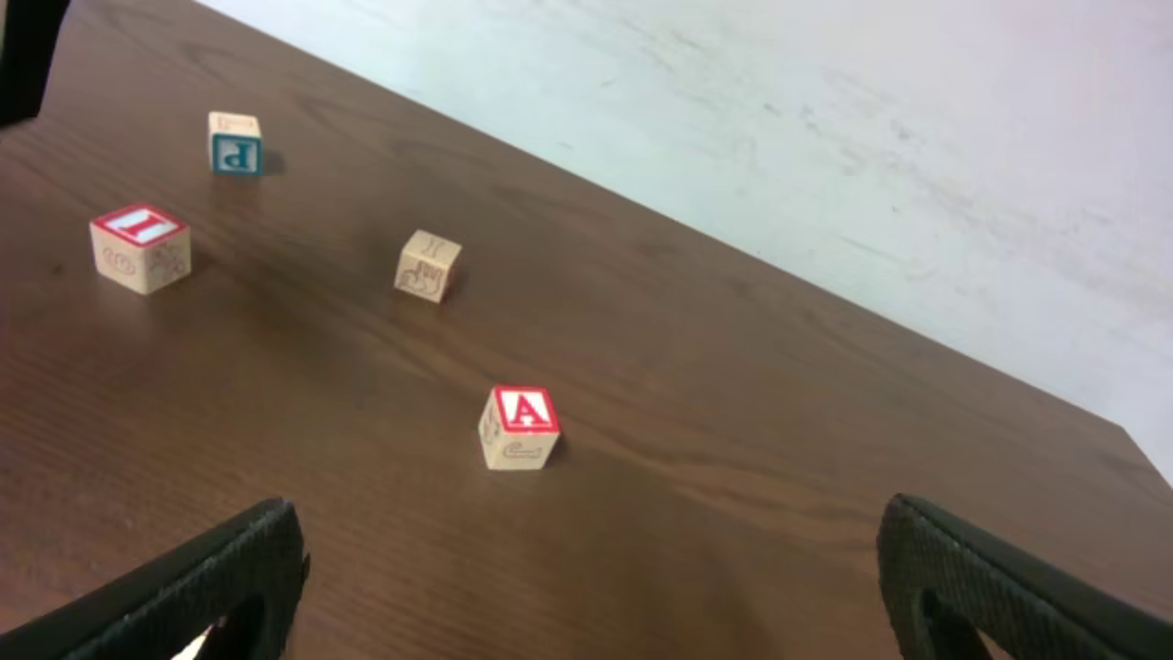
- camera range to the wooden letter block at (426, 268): 36.1 cm
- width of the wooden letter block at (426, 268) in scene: 3.3 cm
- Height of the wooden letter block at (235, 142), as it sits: 3.0 cm
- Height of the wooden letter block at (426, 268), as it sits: 3.2 cm
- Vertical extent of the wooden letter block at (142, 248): 3.1 cm
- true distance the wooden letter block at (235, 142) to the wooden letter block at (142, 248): 13.7 cm
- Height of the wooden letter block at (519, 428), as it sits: 3.0 cm
